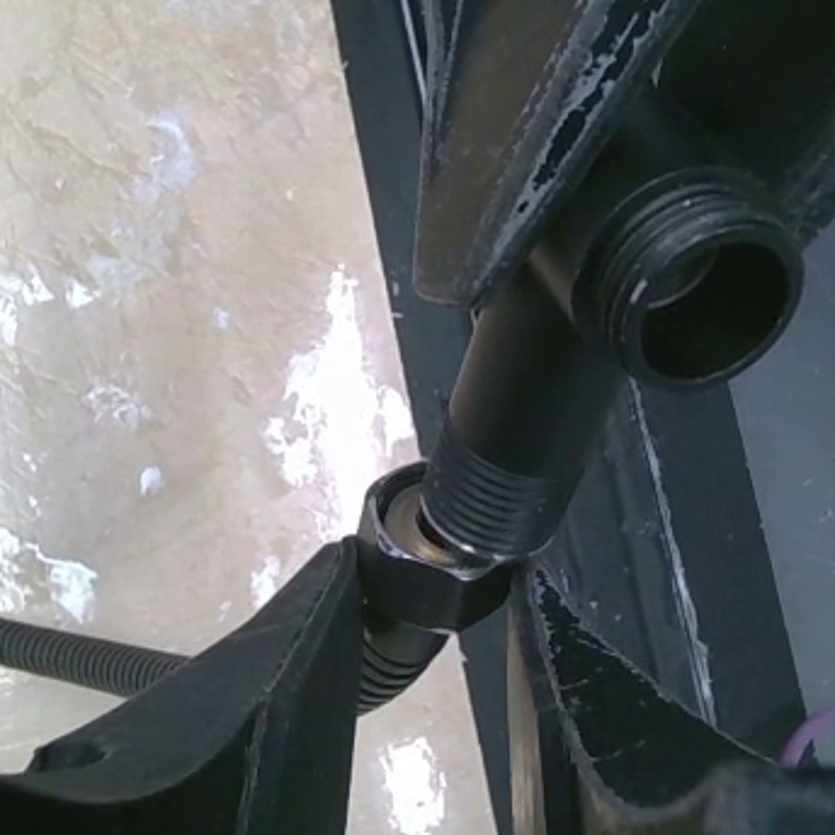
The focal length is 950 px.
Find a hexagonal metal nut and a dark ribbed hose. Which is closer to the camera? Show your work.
Hexagonal metal nut: pixel (425, 583), depth ~ 12.9 cm
Dark ribbed hose: pixel (95, 663), depth ~ 34.0 cm
Compare the depths: 12.9 < 34.0
Answer: hexagonal metal nut
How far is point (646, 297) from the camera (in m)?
0.088
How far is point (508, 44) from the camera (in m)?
0.093
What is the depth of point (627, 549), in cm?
41.5
